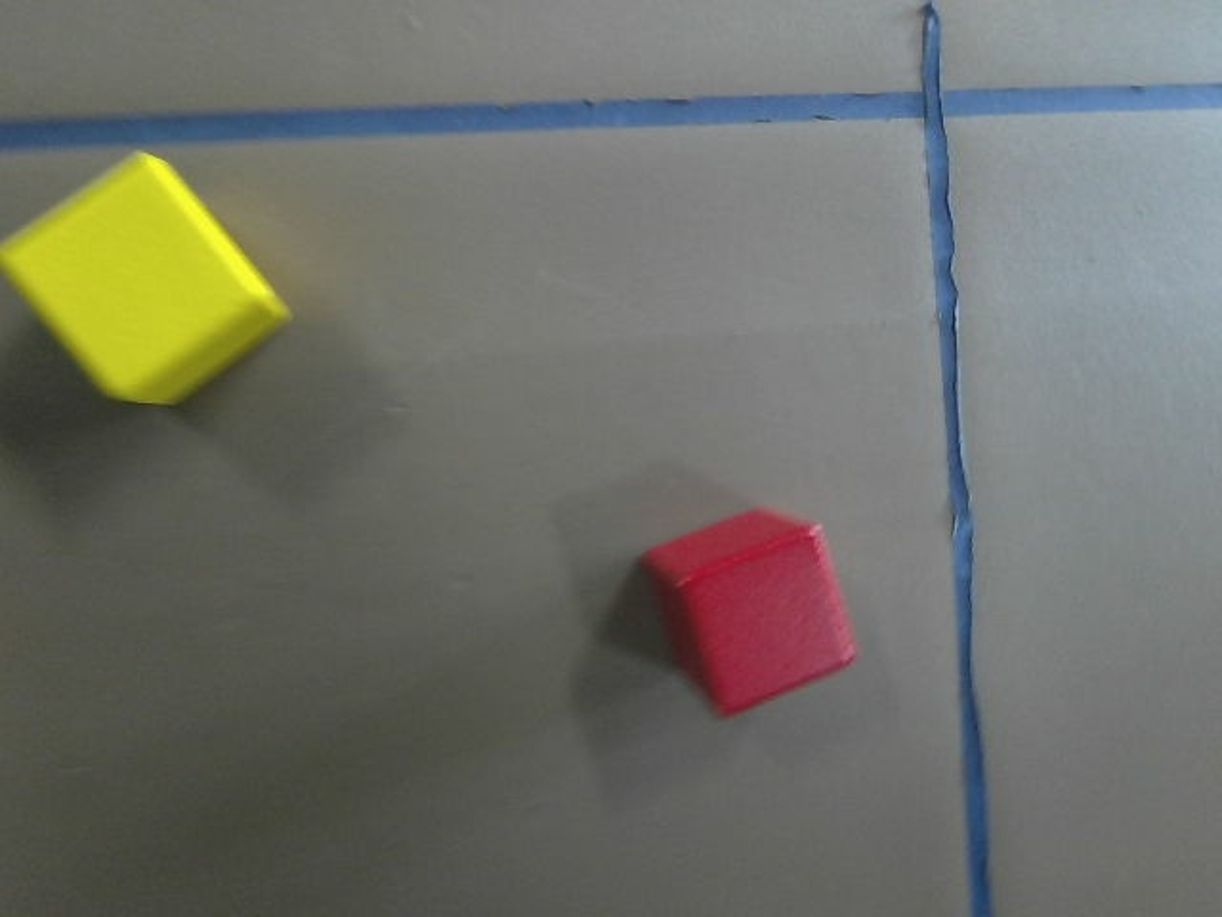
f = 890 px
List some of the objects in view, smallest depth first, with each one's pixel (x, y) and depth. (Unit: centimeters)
- yellow cube: [136, 277]; 23.9 cm
- red cube: [753, 600]; 28.1 cm

